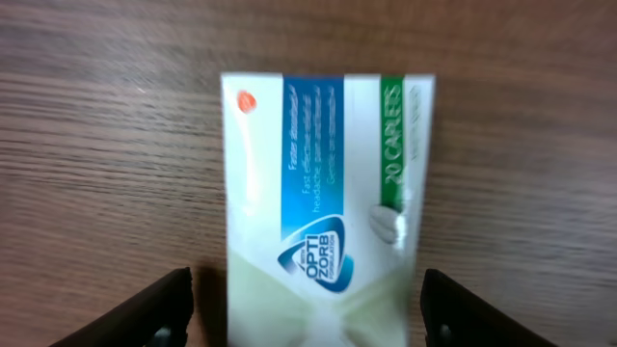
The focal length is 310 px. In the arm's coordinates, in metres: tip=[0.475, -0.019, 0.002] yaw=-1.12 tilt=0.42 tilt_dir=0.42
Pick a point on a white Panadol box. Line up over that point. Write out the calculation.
White Panadol box: pixel (329, 134)
Spot straight below the gripper: (305, 284)
Error right in the image ≈ 0.006 m
Error up in the image ≈ 0.045 m
Image right, in the arm's axes = (cos(yaw), sin(yaw)) = (cos(-1.12), sin(-1.12)) = (0.436, -0.900)
Image up, in the arm's axes = (-sin(yaw), cos(yaw)) = (0.900, 0.436)
Move = error right × image right + error up × image up = 0.006 × (0.436, -0.900) + 0.045 × (0.900, 0.436) = (0.043, 0.014) m
New position = tip + move = (0.475, -0.019) + (0.043, 0.014) = (0.518, -0.005) m
Distance to move = √(0.043² + 0.014²) = 0.045 m
Lined up before moving (within 0.02 m)? 0.045 ≥ 0.02, so no
